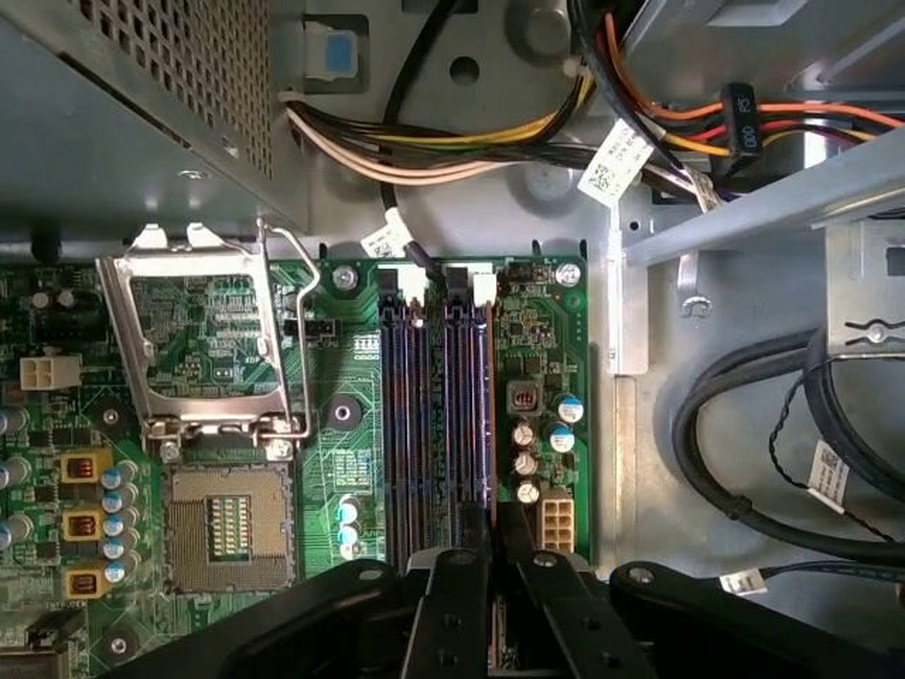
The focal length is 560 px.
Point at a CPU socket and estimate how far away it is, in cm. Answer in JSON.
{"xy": [225, 531], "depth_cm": 17.9}
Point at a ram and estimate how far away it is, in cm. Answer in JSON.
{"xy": [484, 409], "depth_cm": 16.9}
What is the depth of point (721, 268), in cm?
19.6
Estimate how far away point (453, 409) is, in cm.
16.9
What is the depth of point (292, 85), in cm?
17.1
